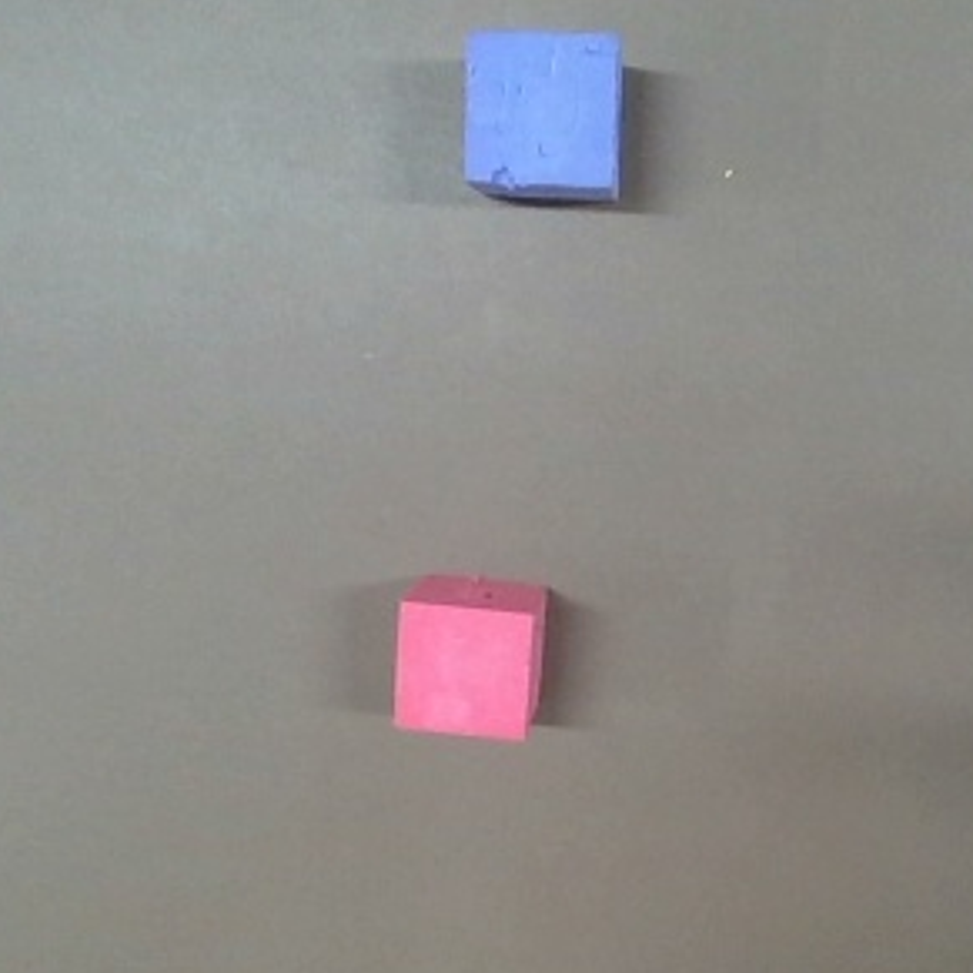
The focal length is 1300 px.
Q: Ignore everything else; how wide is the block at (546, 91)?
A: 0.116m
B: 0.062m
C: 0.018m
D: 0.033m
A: B
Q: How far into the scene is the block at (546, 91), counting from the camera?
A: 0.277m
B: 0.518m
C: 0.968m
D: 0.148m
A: B
